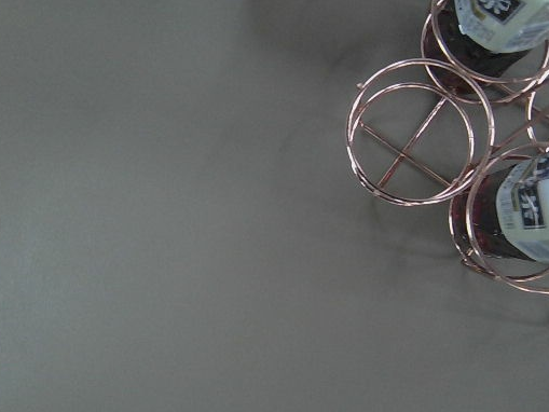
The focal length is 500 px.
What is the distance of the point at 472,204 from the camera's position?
39.0cm

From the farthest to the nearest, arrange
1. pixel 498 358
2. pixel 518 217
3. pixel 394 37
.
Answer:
pixel 394 37 → pixel 498 358 → pixel 518 217

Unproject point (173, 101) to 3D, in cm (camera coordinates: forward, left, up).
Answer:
(48.3, 9.6, 9.9)

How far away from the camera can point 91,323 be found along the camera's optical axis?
48.2 centimetres

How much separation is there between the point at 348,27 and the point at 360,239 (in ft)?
0.641

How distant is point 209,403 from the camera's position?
1.507 ft

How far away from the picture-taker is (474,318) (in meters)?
0.427

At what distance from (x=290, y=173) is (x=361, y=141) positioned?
70 mm

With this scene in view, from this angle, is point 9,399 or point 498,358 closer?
point 498,358

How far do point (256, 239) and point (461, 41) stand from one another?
0.789 ft

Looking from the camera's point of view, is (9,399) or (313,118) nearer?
(313,118)

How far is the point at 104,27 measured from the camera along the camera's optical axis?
500 millimetres

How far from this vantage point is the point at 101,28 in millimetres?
500

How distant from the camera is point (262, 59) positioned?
1.547ft

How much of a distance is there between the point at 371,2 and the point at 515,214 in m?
0.246

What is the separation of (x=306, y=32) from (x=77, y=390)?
0.400 m

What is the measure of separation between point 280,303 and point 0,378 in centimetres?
28.4

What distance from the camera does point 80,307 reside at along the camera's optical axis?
0.485 metres

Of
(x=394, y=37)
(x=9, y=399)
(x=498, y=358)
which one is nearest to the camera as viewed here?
(x=498, y=358)

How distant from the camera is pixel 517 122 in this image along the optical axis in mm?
431

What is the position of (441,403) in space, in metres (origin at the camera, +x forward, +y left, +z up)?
(0.427, -0.144, -0.171)

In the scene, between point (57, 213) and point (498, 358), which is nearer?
point (498, 358)

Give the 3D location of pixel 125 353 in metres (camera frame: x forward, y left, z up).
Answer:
(0.475, 0.139, -0.138)
